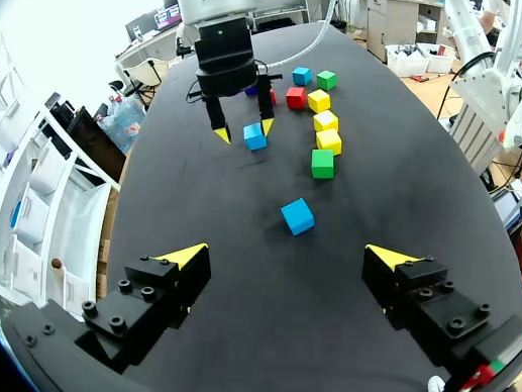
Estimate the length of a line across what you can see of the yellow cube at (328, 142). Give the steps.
Real size ≈ 3.8 cm
Opposite edges: (316, 142), (341, 142)
Size in the image = 341 − 316 = 25 px
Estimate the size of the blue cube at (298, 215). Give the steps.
Real size ≈ 3.7 cm
Opposite edges: (292, 203), (305, 230)
Size in the image = √((305 − 292)² + (230 − 203)²) = 30 px
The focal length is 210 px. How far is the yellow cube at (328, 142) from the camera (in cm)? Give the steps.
Depth = focal length × real size / size in the image = 210 × 3.8 / 25 = 31.9 cm
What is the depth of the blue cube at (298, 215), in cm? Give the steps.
Depth = focal length × real size / size in the image = 210 × 3.7 / 30 = 25.9 cm
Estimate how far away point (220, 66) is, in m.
0.220
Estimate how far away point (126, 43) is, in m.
2.110
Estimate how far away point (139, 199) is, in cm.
34.3
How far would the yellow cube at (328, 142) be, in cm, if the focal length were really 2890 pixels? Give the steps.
Depth = focal length × real size / size in the image = 2890 × 3.8 / 25 = 439.3 cm
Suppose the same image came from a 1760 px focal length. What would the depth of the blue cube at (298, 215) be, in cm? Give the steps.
Depth = focal length × real size / size in the image = 1760 × 3.7 / 30 = 217.1 cm
